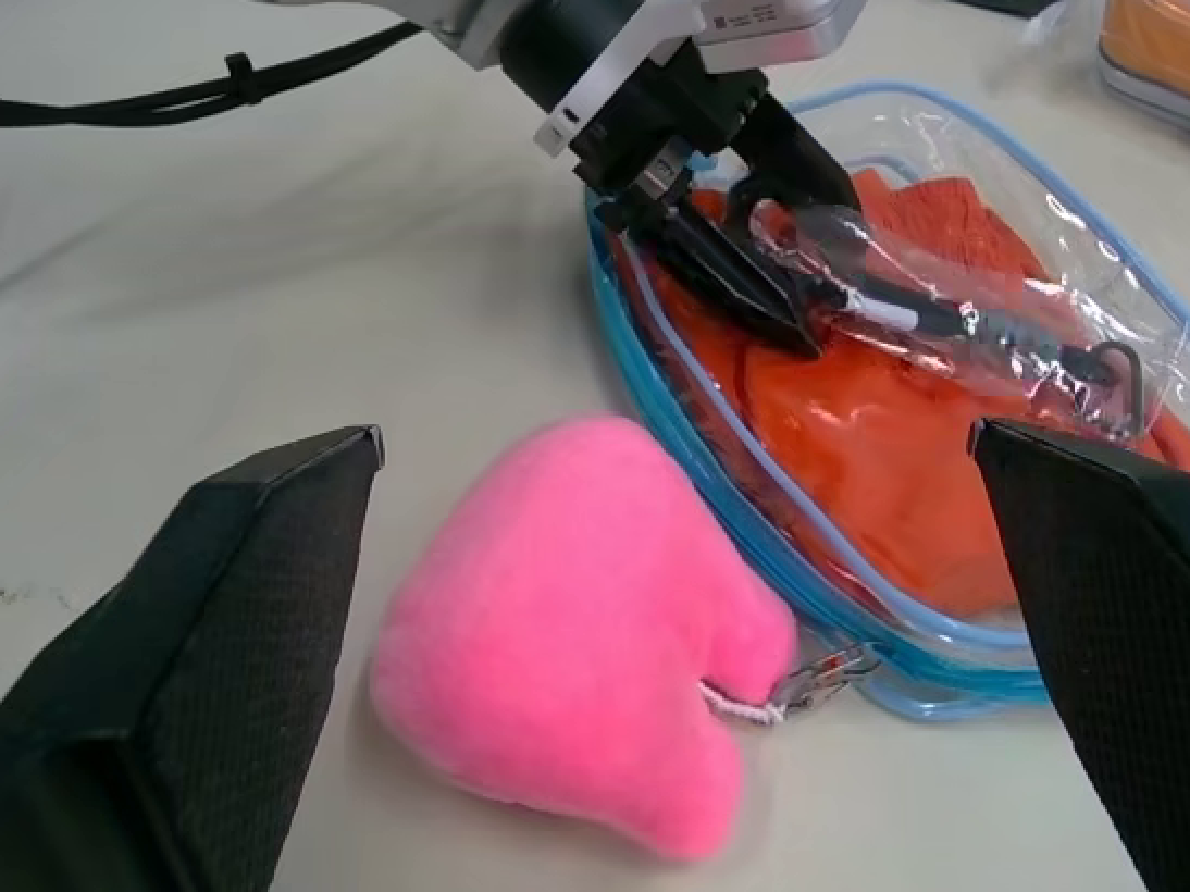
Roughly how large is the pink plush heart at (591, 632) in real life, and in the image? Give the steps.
True span: about 8.6 cm
Edge pixels: (528, 807), (659, 449)
Span in pixels = sqrt((659 - 528)^2 + (807 - 449)^2) = 381 px
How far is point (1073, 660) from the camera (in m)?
0.079
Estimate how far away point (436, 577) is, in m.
0.178
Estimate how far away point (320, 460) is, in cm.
8.4
